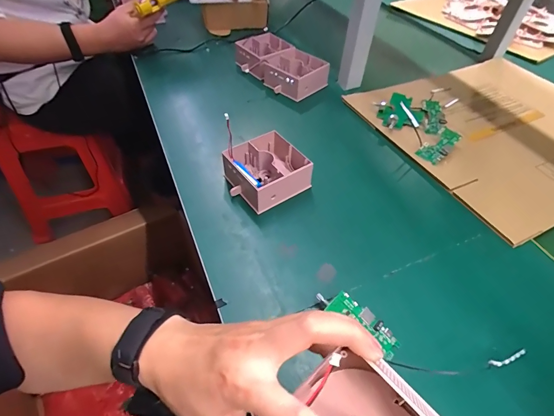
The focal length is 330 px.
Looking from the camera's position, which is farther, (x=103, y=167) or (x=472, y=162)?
(x=103, y=167)

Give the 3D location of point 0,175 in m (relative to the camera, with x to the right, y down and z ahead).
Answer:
(-1.112, -0.132, 1.331)

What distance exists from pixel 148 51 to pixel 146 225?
0.467 m

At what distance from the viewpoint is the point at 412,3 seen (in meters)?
1.054

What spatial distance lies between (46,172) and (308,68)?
99.0cm

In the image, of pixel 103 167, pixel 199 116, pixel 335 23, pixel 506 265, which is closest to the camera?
pixel 506 265

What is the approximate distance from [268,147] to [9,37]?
64.3 cm

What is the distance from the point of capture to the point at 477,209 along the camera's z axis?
500 millimetres

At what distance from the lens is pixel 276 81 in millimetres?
689

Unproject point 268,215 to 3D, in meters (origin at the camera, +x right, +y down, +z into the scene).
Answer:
(-0.013, 0.011, 0.490)

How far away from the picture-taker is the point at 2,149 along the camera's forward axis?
1.063m

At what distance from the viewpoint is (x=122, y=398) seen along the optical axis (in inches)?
34.16

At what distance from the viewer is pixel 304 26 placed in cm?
95.3

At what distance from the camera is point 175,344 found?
25.1 centimetres

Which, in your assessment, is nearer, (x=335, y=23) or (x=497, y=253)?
(x=497, y=253)

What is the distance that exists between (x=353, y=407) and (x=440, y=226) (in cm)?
31.0

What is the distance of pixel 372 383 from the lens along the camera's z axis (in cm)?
24.5

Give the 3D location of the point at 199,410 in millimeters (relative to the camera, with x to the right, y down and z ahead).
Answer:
(-52, 137, 224)

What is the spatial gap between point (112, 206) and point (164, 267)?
0.423 metres

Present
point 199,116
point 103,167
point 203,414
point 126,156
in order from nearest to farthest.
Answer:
1. point 203,414
2. point 199,116
3. point 103,167
4. point 126,156

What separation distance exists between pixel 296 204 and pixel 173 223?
57.8 centimetres

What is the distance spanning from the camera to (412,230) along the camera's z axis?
46.5 centimetres

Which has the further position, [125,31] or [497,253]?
[125,31]
